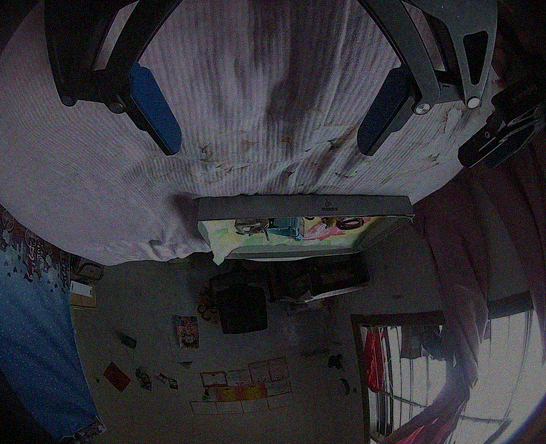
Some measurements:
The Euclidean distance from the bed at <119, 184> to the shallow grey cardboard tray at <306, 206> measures 0.25 metres.
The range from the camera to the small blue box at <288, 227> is 0.31 metres.
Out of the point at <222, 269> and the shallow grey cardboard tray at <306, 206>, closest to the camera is the shallow grey cardboard tray at <306, 206>.
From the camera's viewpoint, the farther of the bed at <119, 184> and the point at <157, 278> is the point at <157, 278>.
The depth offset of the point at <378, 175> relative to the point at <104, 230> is -0.10 metres.
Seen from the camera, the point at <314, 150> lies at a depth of 0.20 metres.
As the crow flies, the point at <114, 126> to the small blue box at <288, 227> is 0.26 metres.
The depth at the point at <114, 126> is 0.12 metres.
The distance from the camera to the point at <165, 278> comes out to 2.01 metres.
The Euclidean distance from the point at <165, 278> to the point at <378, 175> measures 2.32 metres.
